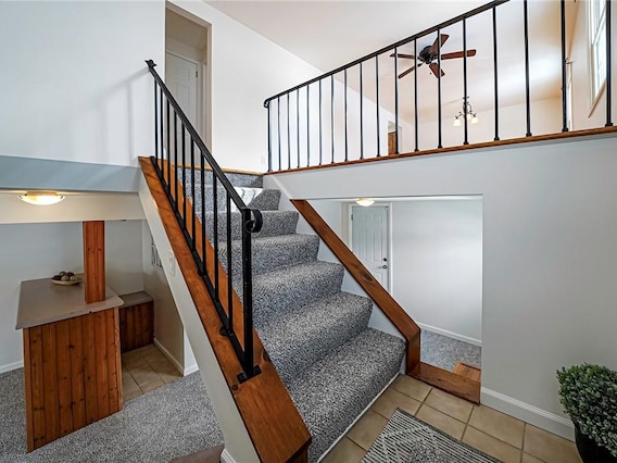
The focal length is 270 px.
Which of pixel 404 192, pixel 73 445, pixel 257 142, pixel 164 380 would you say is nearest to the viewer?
pixel 404 192

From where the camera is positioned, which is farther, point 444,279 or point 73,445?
point 444,279

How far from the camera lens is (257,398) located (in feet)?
3.66

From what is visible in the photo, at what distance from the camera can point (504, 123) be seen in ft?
18.4

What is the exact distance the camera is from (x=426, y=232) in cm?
426

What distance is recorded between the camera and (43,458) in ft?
7.01

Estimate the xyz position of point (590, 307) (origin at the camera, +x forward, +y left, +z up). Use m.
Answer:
(1.18, -1.29, -0.34)

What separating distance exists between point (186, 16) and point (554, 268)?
389 cm

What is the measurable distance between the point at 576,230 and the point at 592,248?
10 centimetres

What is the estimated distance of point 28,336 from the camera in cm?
219

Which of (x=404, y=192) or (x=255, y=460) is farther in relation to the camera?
(x=404, y=192)

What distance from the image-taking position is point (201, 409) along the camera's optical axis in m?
2.57

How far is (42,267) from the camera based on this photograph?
3742 mm

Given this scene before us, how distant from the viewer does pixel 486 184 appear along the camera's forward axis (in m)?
1.44

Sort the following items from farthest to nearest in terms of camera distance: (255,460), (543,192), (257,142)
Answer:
1. (257,142)
2. (543,192)
3. (255,460)

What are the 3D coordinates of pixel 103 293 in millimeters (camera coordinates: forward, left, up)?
(2642, 1889, -581)

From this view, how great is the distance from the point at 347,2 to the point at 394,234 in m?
3.18

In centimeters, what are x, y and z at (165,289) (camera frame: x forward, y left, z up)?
(374, 188, -77)

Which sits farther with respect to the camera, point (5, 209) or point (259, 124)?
point (259, 124)

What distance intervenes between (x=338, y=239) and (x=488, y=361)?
132cm

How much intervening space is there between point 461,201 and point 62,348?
15.0 ft

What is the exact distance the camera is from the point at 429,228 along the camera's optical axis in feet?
13.9

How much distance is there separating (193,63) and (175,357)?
13.1 feet
